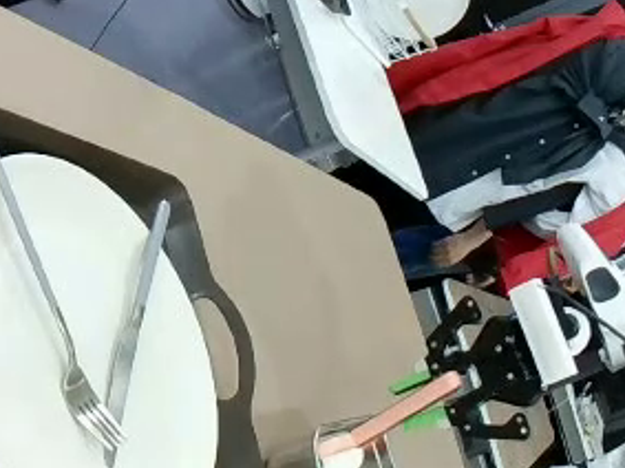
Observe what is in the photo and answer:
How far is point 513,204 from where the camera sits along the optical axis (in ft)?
6.914

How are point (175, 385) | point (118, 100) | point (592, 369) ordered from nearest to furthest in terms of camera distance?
point (175, 385) < point (592, 369) < point (118, 100)

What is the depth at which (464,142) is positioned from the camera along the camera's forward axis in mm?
2073

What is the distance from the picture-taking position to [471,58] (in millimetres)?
2102

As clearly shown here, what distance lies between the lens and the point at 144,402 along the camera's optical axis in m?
0.515

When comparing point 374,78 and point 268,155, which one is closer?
point 268,155

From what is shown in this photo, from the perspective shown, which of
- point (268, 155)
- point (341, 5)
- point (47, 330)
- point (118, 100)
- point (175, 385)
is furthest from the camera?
point (341, 5)

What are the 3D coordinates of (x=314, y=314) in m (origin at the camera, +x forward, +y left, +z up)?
(0.886, -0.003, -0.089)

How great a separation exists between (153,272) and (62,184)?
0.096 metres

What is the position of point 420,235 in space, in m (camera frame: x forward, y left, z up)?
(2.266, -0.308, -0.002)

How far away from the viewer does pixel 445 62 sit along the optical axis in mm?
2117

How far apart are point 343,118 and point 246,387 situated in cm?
81.9

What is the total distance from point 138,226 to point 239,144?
0.318 m

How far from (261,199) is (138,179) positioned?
284 mm

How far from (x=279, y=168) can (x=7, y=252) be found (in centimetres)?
53.7

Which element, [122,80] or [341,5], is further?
[341,5]

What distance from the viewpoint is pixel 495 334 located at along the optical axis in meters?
0.644

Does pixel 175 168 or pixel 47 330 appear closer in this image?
pixel 47 330

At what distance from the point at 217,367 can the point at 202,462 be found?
127 millimetres

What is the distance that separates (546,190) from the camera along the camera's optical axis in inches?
81.50

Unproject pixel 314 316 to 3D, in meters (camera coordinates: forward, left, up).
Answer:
(0.883, -0.003, -0.091)

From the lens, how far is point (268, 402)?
70.8 cm

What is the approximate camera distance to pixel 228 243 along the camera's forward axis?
2.475 feet
